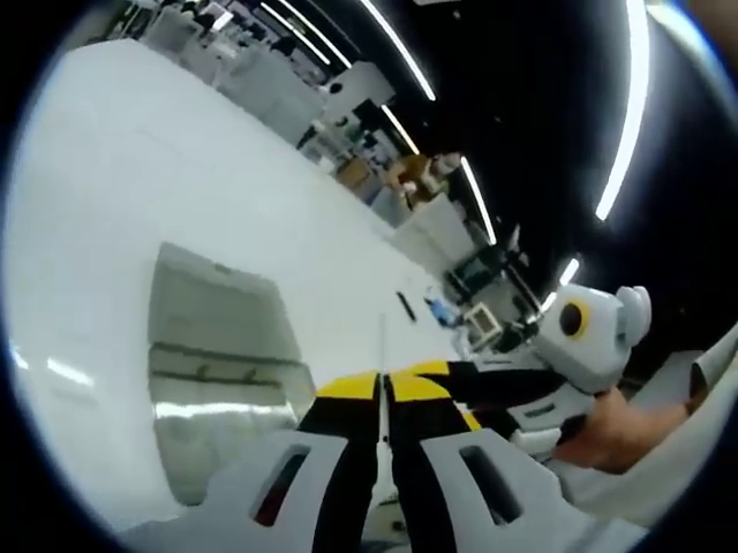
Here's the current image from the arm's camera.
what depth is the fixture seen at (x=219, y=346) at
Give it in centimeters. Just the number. 18.5
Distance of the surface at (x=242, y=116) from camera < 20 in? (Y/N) N
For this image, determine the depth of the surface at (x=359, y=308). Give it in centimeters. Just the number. 52.2
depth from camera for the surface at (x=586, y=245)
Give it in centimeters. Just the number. 282.2
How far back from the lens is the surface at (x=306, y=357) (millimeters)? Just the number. 303
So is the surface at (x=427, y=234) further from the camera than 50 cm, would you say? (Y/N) Y
